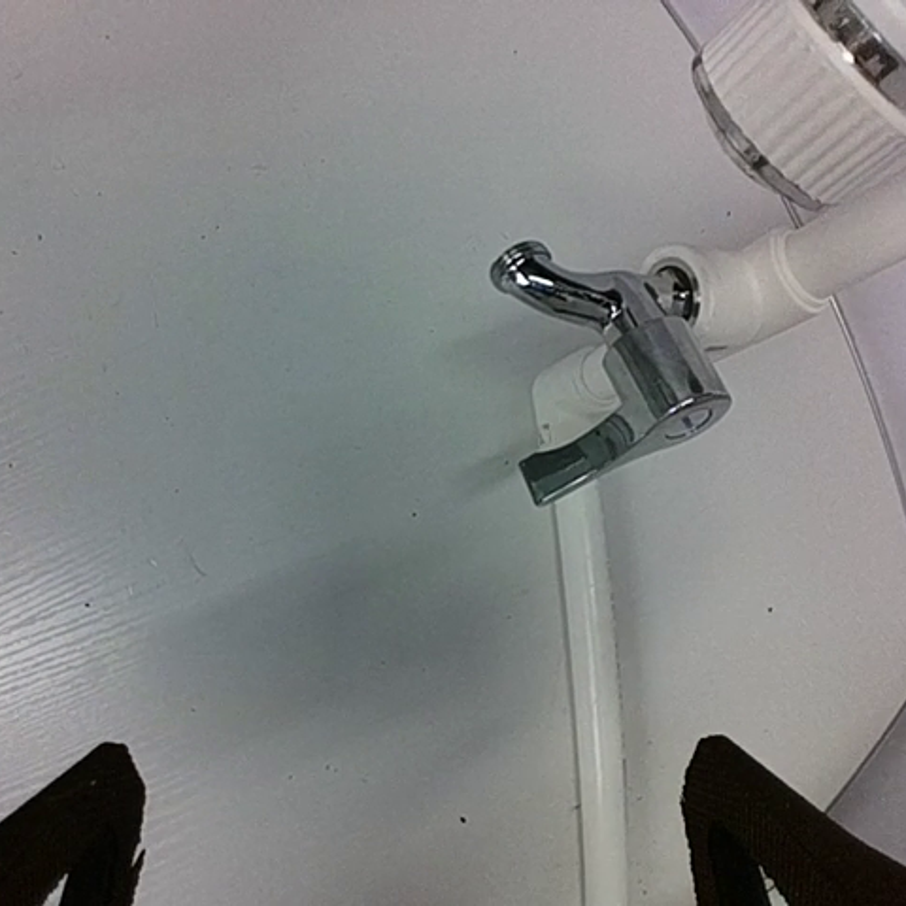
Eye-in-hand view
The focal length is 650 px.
Prompt: Taking image rows numbered from the bottom, is the row of the chrome tap at (608, 369) minus the row of the white floor pipe at (589, 680) negative or positive?
Response: positive

Prompt: Could a small leftward step, from the camera's view, help line the gripper up with the white floor pipe at (589, 680)?
Response: no

Prompt: For the chrome tap at (608, 369) to stay on its side of the gripper but get farther away, must it move right or left in the camera's view?
Response: right

Prompt: Would pushing the chrome tap at (608, 369) toward the gripper mean moving it leftward in the camera's view?
Response: yes

